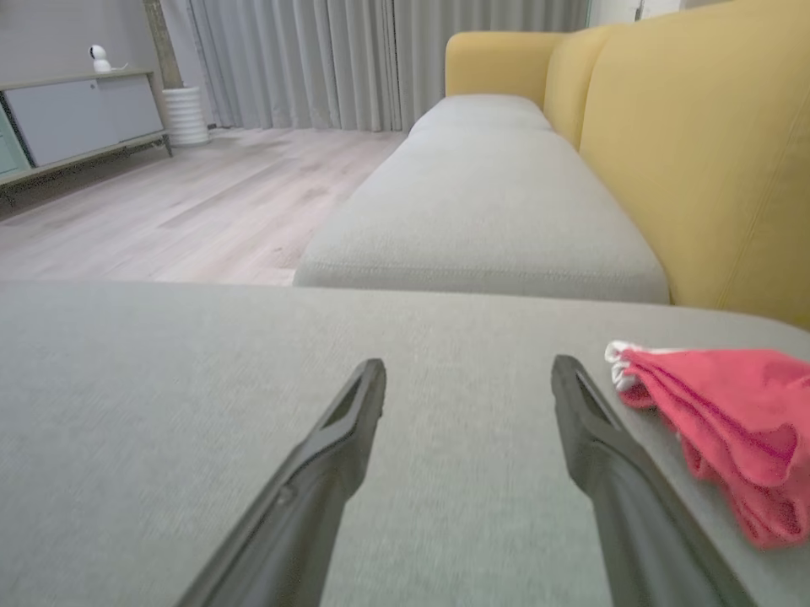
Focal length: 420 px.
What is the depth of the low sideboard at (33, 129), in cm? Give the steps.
Physical size ~ 36.9 cm
Edge pixels: (22, 83), (44, 171)
Size in the image = sqrt((44 - 22)**2 + (171 - 83)**2) = 91 px
Depth = focal length * physical size / size in the image = 420 * 36.9 / 91 = 170.3 cm
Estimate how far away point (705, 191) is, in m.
0.562
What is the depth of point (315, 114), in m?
3.444
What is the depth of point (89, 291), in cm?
43.8
